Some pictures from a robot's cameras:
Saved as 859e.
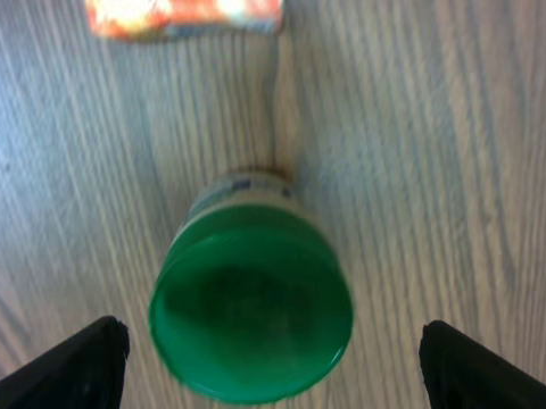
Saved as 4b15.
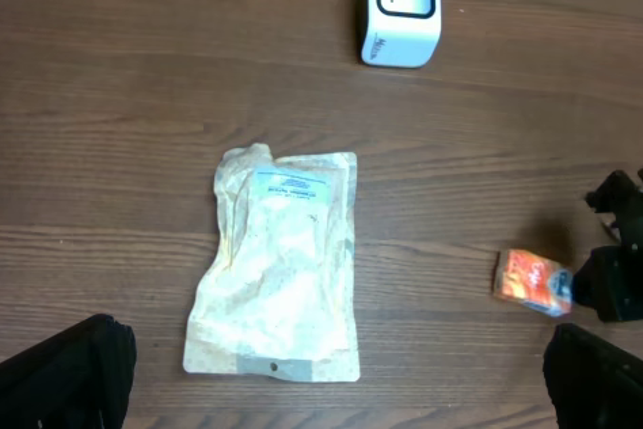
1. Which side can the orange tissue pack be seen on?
Right.
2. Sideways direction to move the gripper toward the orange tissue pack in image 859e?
Left.
